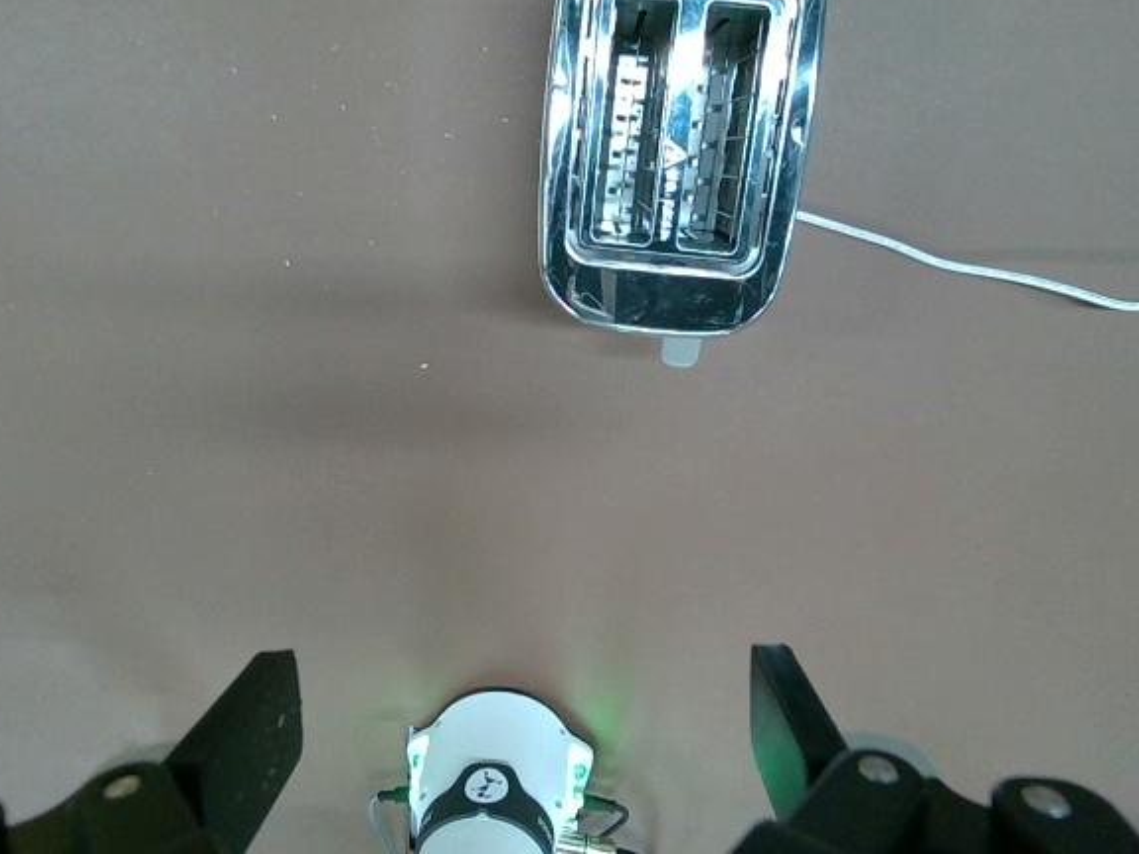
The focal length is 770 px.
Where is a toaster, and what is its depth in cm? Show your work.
Location: (689, 143)
Opposite edges: (545, 112), (808, 144)
Span in pixels = √((808 - 545)² + (144 - 112)²) = 265 px
True span ≈ 15.3 cm
Depth = focal length · true span / span in pixels = 770 · 15.3 / 265 = 44.5 cm
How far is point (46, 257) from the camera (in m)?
0.646
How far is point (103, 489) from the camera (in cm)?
70.8
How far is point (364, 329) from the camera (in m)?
0.661
